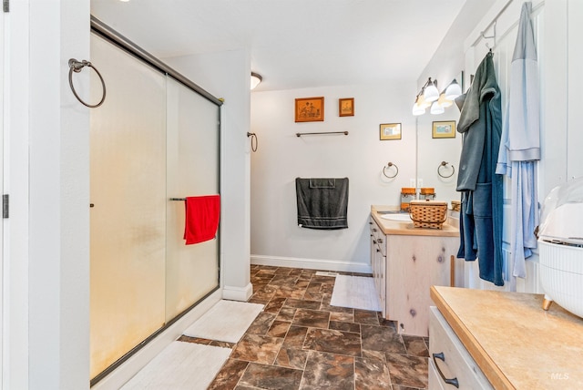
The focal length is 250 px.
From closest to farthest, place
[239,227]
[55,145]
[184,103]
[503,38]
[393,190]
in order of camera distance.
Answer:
1. [55,145]
2. [503,38]
3. [184,103]
4. [239,227]
5. [393,190]

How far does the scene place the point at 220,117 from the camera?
239cm

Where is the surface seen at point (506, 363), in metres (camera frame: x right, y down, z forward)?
(0.39, 0.30, 0.44)

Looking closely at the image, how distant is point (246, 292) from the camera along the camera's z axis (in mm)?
2371

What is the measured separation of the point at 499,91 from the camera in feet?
4.03

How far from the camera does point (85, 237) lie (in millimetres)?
957

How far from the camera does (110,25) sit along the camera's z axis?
2.05 m

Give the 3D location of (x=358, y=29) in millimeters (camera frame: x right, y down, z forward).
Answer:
(553, -1365, 2047)

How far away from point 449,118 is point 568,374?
7.33 feet

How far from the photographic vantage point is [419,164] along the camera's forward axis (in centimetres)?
290

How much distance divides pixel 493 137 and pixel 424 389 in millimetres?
1348

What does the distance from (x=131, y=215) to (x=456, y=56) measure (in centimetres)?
259

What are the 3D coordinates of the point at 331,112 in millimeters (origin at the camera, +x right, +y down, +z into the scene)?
(519, -1080, 3246)

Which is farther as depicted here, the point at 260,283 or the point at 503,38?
the point at 260,283

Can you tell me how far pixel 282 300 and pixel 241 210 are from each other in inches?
37.2

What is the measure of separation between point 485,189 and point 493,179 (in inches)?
2.4

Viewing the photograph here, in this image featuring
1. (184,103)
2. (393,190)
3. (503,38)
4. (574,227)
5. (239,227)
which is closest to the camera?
(574,227)

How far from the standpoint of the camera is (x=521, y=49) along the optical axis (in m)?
1.01

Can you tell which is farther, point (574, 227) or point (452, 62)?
point (452, 62)

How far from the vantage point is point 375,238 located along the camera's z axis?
241 cm

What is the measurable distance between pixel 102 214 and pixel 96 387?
829 mm

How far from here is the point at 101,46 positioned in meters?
1.24

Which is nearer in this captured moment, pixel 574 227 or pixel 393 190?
pixel 574 227
